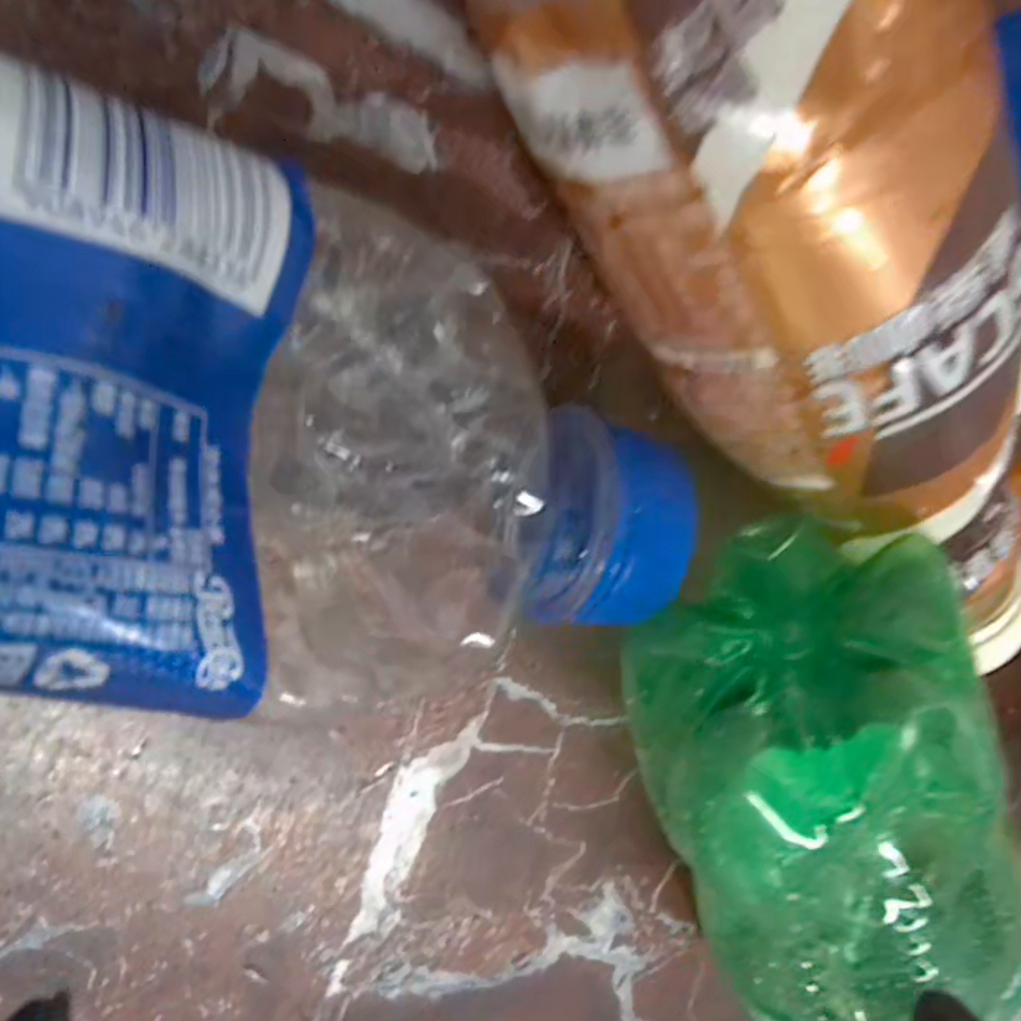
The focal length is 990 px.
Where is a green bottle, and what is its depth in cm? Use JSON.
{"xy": [822, 772], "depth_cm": 14.4}
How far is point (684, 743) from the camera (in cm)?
15.6
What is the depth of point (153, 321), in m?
0.101
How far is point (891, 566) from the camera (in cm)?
15.9
